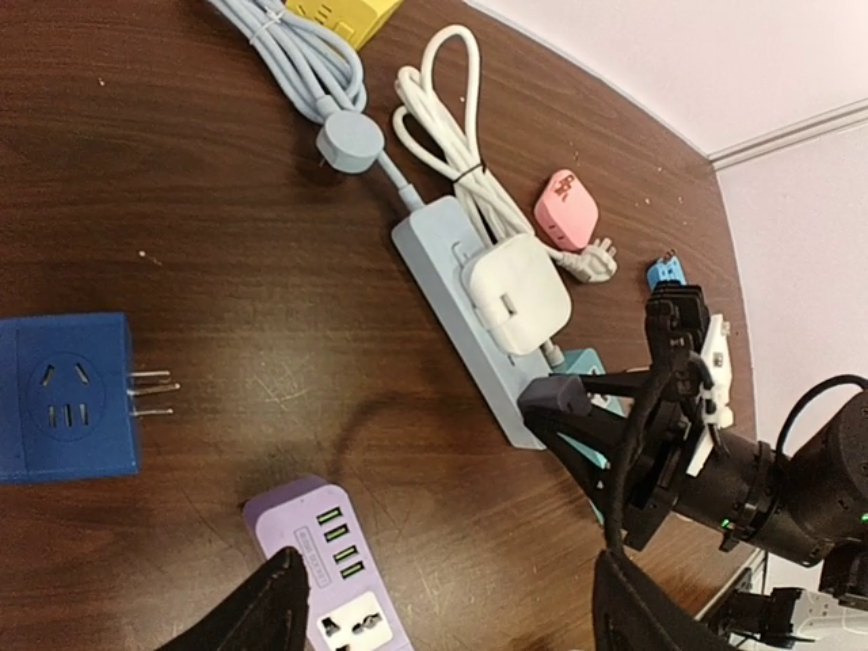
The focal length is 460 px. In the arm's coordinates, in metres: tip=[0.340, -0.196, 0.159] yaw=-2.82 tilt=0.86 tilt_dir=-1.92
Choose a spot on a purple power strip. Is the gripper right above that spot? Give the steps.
Purple power strip: at (308, 516)
Spot straight below the gripper: (292, 500)
Error right in the picture ~ 0.008 m
Error up in the picture ~ -0.007 m
Picture right, in the arm's axes = (cos(yaw), sin(yaw)) = (cos(-2.82), sin(-2.82)) = (-0.949, -0.316)
Picture up, in the arm's axes = (-sin(yaw), cos(yaw)) = (0.316, -0.949)
Move = error right * picture right + error up * picture up = 0.008 * (-0.949, -0.316) + (-0.007) * (0.316, -0.949) = (-0.010, 0.004) m
Goal = tip + move = (0.340, -0.196) + (-0.010, 0.004) = (0.330, -0.192) m
Distance to move = sqrt((-0.010)**2 + 0.004**2) = 0.011 m
Lined up (within 0.02 m)? 0.011 < 0.02, so yes
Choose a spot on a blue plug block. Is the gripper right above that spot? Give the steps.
Blue plug block: at (68, 423)
Spot straight below the gripper: (292, 500)
Error right in the picture ~ -0.096 m
Error up in the picture ~ 0.028 m
Picture right, in the arm's axes = (cos(yaw), sin(yaw)) = (cos(-2.82), sin(-2.82)) = (-0.949, -0.316)
Picture up, in the arm's axes = (-sin(yaw), cos(yaw)) = (0.316, -0.949)
Move = error right * picture right + error up * picture up = -0.096 * (-0.949, -0.316) + 0.028 * (0.316, -0.949) = (0.100, 0.004) m
Goal = tip + move = (0.340, -0.196) + (0.100, 0.004) = (0.440, -0.192) m
Distance to move = sqrt(0.100**2 + 0.004**2) = 0.100 m
Lined up (within 0.02 m)? 0.100 >= 0.02, so no
